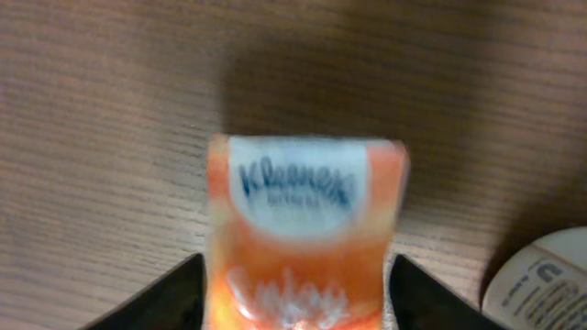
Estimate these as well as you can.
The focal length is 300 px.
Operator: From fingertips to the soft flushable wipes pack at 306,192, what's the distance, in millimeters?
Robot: 39
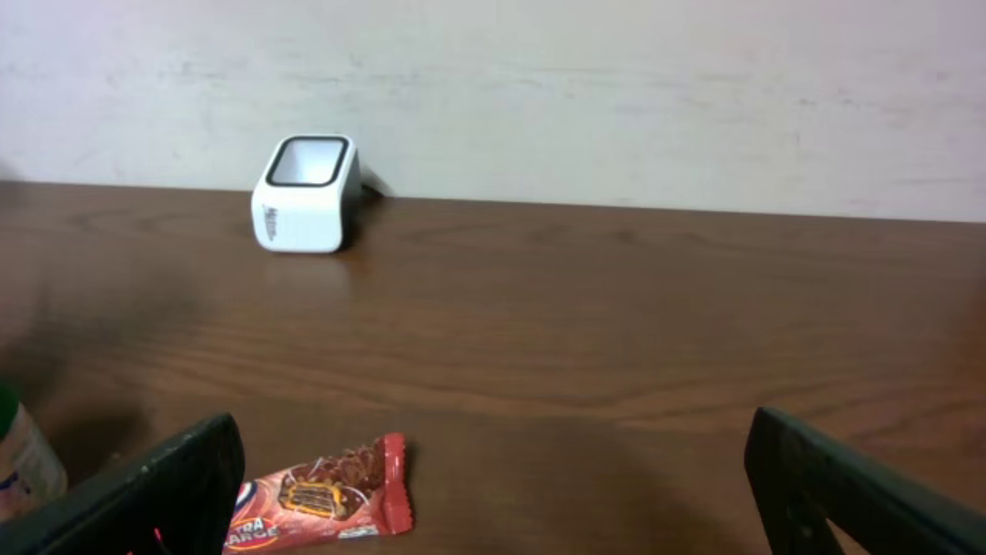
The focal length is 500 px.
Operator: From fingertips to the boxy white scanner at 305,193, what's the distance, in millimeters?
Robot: 427
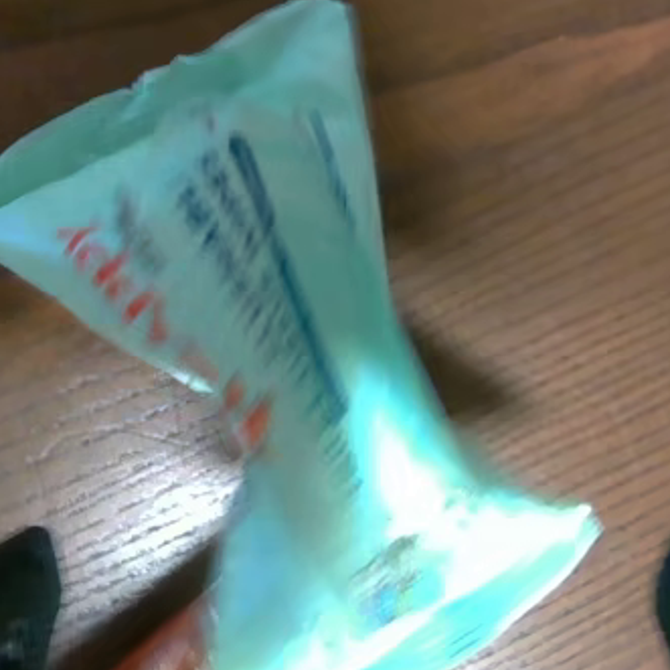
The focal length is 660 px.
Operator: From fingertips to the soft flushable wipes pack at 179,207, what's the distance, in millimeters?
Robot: 61
